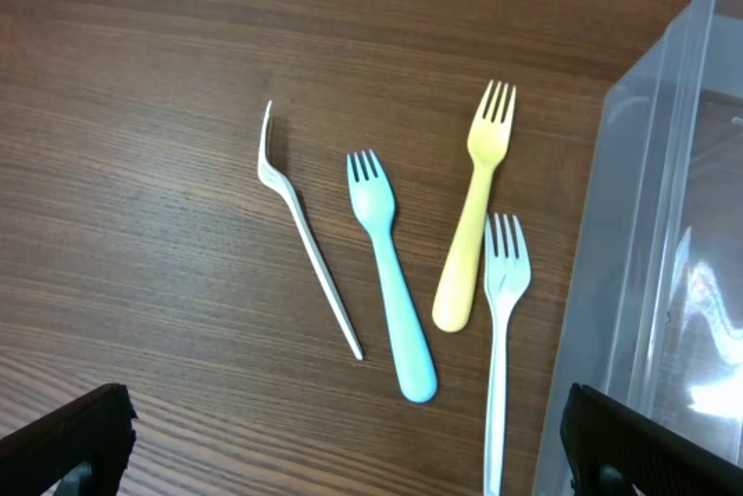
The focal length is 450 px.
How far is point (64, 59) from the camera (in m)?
0.305
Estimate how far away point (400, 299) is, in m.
0.270
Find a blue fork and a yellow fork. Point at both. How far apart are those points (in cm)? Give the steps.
Blue fork: at (371, 195), depth ≈ 27.4 cm
Yellow fork: at (492, 125), depth ≈ 28.7 cm
Offset in the image plane ≈ 9.0 cm
Depth offset = 28.7 - 27.4 = 1.3 cm
Distance = √(offset in the image plane² + depth offset²) = √(9.0² + 1.3²) = 9.1 cm
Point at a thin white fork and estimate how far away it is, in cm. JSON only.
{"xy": [507, 267], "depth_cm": 26.5}
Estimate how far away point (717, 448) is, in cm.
25.7
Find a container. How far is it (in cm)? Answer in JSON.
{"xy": [677, 331], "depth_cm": 26.9}
